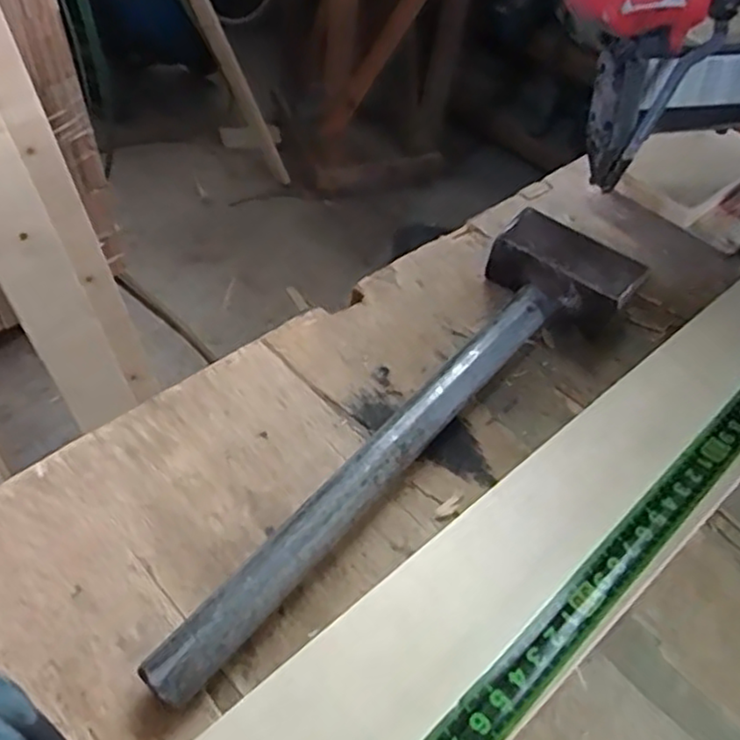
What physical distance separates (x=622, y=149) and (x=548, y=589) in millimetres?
266

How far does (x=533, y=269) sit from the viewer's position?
37.9 centimetres

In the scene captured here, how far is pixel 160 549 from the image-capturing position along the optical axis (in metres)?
0.29

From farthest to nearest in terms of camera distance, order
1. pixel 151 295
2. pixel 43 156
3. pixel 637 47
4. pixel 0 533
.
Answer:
pixel 151 295, pixel 43 156, pixel 637 47, pixel 0 533

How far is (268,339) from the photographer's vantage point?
0.36m

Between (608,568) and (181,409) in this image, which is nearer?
(608,568)

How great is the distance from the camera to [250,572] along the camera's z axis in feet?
0.85

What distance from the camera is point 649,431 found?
1.113 feet

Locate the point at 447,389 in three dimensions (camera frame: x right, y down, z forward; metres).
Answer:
(0.036, 0.009, 0.322)

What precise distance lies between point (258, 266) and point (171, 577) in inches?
43.30

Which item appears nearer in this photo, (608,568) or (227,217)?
(608,568)

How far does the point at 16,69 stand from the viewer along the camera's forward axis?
2.133ft

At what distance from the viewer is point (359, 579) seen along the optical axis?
284 millimetres

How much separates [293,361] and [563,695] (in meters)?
0.20

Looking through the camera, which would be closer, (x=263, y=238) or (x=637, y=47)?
(x=637, y=47)

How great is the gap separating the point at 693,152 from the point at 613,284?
183 mm

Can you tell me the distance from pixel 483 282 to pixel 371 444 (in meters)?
0.16

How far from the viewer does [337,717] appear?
236mm

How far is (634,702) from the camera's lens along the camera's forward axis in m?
0.26

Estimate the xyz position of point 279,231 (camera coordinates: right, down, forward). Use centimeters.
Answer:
(-18.5, -28.4, 140.8)

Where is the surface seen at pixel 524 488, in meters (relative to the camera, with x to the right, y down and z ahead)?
(0.071, 0.054, 0.314)

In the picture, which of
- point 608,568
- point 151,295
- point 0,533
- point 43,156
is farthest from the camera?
point 151,295

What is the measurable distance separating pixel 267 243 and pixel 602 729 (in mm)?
1229
